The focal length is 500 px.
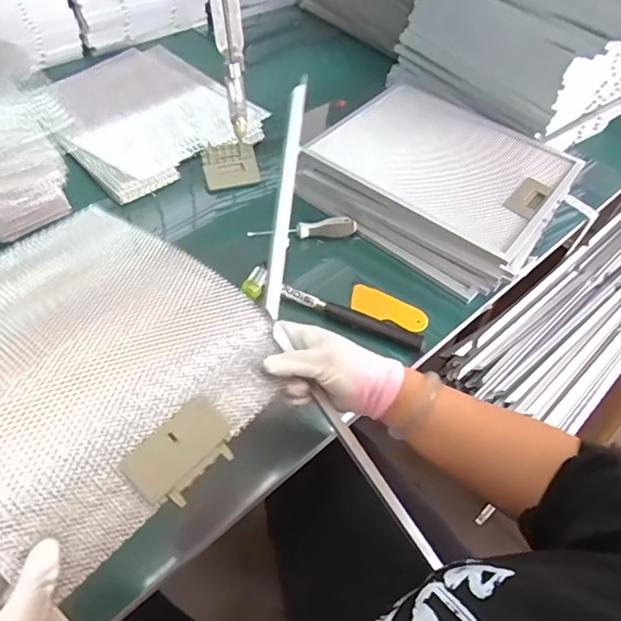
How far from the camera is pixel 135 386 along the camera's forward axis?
0.408 m

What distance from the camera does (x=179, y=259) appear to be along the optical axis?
1.647ft

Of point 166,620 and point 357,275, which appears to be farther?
point 357,275

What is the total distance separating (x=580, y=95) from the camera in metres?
0.782

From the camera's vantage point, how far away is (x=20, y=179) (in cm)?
55.3

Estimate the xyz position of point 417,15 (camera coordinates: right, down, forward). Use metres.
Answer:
(0.188, -0.516, 0.880)

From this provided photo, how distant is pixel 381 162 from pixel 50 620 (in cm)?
93.1

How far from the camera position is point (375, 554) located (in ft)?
2.182

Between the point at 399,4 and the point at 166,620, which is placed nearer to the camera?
the point at 166,620

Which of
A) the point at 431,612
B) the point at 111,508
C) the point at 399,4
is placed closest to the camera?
the point at 431,612

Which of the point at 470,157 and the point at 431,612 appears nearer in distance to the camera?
the point at 431,612

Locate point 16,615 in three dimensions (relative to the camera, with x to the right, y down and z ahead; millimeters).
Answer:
(-182, 189, 306)

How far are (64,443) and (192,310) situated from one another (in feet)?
0.507

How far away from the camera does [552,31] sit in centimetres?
69.7

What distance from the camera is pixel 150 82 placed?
3.072 ft

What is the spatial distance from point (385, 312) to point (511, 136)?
1.263ft

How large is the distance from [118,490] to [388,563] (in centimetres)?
43.3

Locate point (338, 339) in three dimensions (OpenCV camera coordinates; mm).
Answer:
(27, 28, 478)

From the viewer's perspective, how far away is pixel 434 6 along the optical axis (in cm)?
83.7

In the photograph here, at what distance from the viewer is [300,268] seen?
2.485 ft

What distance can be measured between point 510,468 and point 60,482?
0.377 meters

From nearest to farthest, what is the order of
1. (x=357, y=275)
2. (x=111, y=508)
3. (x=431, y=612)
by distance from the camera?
(x=431, y=612) → (x=111, y=508) → (x=357, y=275)

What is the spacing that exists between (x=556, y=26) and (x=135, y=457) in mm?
758
